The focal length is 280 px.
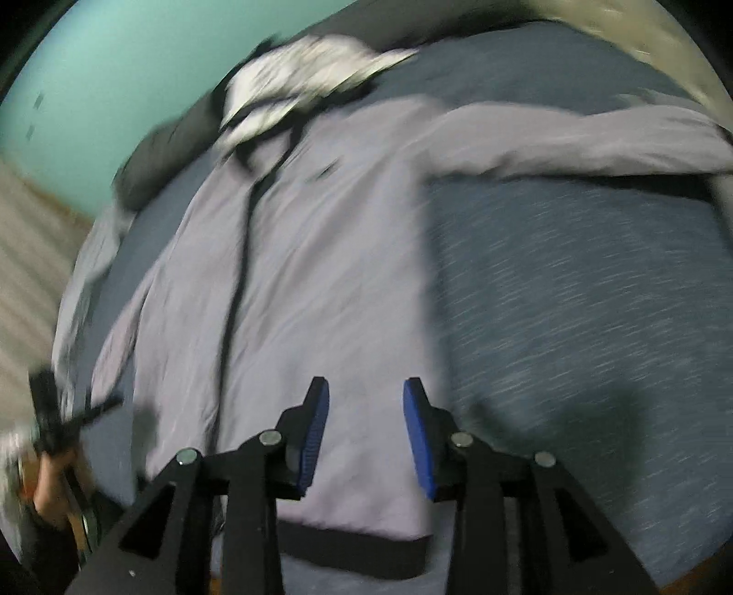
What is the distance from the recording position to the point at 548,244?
7.63 inches

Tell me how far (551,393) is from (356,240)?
21.5 cm

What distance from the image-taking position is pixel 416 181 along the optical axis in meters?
0.270

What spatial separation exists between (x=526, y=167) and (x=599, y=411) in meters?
0.233

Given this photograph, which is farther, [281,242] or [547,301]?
[281,242]

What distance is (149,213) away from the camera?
32.54 inches

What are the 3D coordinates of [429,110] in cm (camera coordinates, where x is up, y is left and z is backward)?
(29.0, -9.1, -31.9)

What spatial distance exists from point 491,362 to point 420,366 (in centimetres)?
5.1

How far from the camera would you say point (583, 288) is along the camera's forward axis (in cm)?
16.4

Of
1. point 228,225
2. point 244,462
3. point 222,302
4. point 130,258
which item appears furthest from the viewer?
point 130,258

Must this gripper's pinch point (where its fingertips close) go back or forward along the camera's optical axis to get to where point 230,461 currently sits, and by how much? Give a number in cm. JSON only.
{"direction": "back", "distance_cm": 6.1}

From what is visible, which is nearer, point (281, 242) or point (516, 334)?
point (516, 334)

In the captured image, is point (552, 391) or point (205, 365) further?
point (205, 365)

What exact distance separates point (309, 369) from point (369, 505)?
121mm

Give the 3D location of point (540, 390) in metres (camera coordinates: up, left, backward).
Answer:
(-0.050, -0.114, -0.154)

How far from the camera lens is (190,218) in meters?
0.458

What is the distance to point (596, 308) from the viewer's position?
0.154 metres

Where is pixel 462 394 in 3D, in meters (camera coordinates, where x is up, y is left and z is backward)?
(-0.054, -0.064, -0.175)

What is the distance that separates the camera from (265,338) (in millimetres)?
266

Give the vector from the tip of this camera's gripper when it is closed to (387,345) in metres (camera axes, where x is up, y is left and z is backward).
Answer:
(0.012, -0.015, -0.082)

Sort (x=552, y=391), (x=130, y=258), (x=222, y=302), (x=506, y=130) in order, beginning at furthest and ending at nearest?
(x=130, y=258) → (x=222, y=302) → (x=506, y=130) → (x=552, y=391)

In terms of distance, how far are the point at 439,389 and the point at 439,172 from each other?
22.8cm

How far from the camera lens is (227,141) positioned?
0.531 metres

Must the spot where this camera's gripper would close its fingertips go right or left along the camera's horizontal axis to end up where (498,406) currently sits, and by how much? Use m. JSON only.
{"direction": "right", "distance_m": 0.086}

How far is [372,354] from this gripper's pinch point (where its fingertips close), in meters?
0.084

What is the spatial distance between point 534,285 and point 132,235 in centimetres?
129.6

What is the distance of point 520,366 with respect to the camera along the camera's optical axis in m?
0.168
